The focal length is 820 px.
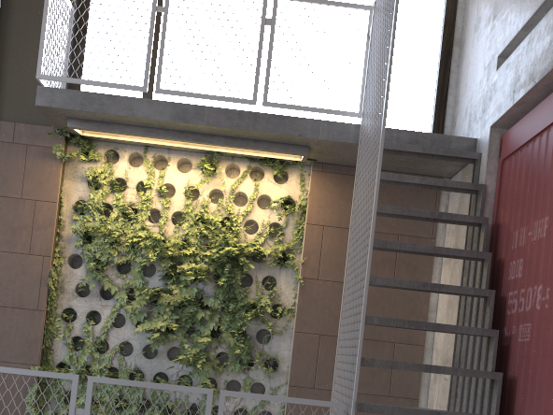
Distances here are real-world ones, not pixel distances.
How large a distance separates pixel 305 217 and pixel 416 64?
184cm

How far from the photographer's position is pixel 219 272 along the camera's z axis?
7.62 metres

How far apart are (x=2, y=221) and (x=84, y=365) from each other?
1521mm

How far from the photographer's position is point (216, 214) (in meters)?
7.80

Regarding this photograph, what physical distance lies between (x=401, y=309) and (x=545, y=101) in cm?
257

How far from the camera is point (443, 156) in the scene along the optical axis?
22.8ft

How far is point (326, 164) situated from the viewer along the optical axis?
7.76m

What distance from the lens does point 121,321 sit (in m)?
7.82

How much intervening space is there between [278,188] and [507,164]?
229 centimetres

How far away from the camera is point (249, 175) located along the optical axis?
8.07m

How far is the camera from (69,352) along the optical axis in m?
7.54

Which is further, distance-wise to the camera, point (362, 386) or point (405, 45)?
point (405, 45)

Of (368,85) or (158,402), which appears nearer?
(368,85)

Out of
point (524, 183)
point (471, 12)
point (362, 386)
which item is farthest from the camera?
point (471, 12)

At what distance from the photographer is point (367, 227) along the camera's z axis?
562 centimetres

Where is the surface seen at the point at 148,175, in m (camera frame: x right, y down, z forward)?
(-1.21, -0.29, 7.87)

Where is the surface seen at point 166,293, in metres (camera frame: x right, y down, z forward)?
(-1.03, 0.81, 7.65)

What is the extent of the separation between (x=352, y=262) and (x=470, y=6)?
10.3 ft

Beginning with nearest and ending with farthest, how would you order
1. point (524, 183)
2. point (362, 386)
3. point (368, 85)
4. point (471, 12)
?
point (524, 183) → point (368, 85) → point (362, 386) → point (471, 12)

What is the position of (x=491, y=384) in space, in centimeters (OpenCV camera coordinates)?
(149, 121, 553)

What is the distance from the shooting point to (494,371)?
219 inches

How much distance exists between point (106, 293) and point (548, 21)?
4578 mm

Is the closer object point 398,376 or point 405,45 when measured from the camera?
point 398,376
